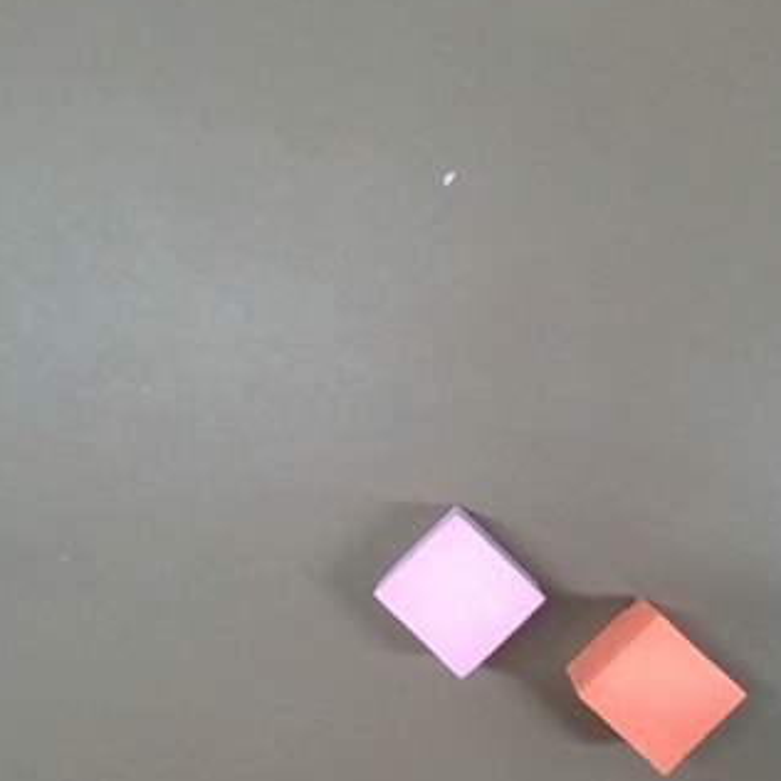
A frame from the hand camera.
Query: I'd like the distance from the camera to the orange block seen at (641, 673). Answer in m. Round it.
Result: 0.49 metres
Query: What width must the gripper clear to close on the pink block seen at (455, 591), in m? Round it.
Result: 0.07 metres
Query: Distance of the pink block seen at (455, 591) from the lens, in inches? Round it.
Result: 19 inches
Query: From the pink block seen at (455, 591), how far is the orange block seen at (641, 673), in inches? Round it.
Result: 4 inches
